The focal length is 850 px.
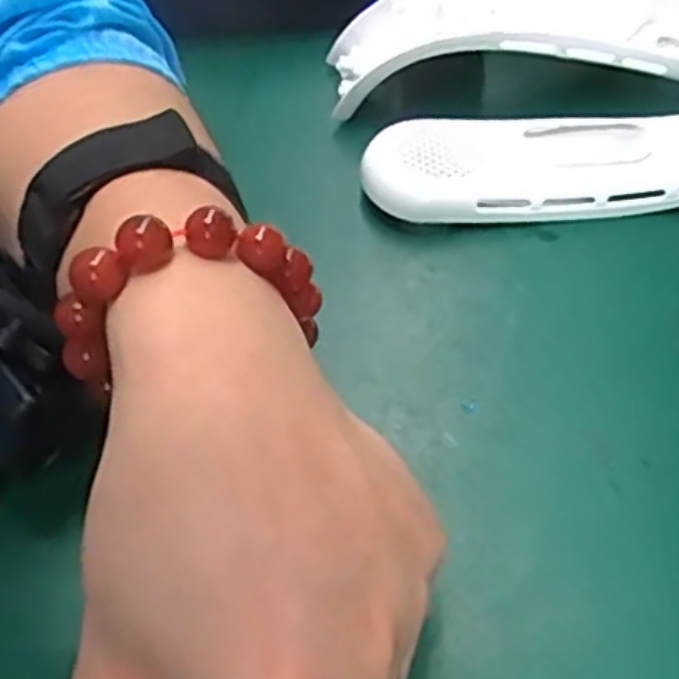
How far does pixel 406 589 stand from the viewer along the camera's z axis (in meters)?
0.220

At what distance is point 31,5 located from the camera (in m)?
0.291

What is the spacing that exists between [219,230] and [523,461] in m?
0.143

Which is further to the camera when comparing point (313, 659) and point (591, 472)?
point (591, 472)

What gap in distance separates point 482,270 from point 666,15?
0.169 metres

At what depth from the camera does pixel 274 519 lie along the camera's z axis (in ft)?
0.672

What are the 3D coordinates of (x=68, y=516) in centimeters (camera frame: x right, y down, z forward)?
(-8.9, 5.9, 30.6)

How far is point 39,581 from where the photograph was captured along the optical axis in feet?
0.987

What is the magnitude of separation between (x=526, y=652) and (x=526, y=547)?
0.034 m

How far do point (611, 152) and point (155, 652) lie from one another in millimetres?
262

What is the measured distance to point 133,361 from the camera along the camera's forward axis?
21.9 cm

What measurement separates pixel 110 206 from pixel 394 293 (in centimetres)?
12.9

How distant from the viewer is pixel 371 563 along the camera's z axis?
0.215m

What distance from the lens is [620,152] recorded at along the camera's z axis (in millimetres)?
348

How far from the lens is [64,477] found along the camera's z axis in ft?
1.010

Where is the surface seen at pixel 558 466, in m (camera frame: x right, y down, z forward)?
(0.080, 0.047, 0.305)

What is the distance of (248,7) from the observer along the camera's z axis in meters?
0.469

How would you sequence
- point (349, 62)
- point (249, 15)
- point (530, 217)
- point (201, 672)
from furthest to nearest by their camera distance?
1. point (249, 15)
2. point (349, 62)
3. point (530, 217)
4. point (201, 672)

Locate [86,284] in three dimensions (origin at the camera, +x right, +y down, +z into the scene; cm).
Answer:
(-6.4, -1.4, 22.9)

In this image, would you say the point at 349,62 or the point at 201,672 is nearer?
the point at 201,672

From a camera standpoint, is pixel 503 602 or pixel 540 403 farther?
pixel 540 403

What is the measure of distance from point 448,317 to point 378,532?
0.137m

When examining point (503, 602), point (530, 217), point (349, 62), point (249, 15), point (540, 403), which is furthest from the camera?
point (249, 15)
